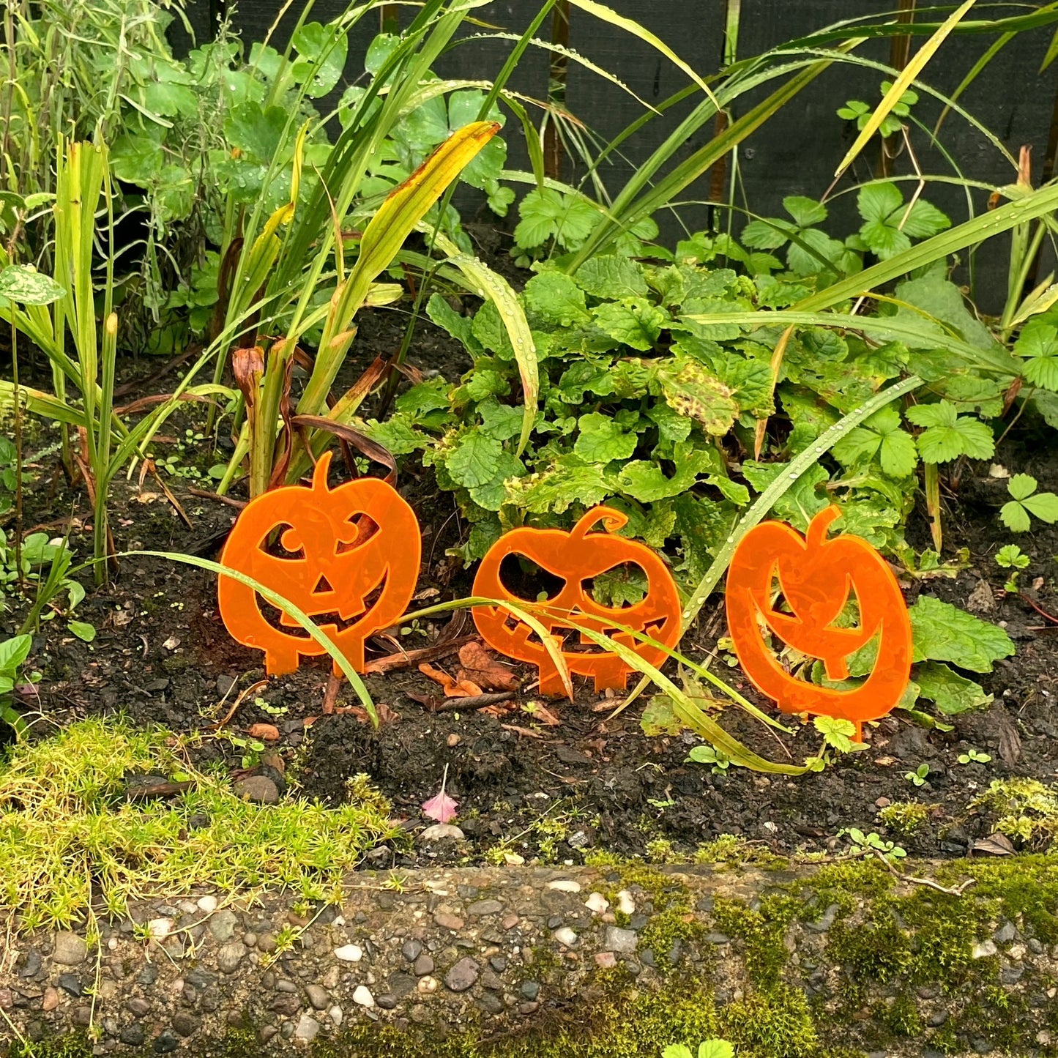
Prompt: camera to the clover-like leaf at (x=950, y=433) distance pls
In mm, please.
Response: 986

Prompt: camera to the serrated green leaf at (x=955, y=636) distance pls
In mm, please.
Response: 897

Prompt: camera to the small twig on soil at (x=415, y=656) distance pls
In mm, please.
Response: 924

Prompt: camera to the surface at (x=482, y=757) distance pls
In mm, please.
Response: 851

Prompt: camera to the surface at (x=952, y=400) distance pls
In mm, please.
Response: 1025

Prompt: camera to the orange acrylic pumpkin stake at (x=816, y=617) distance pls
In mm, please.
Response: 866

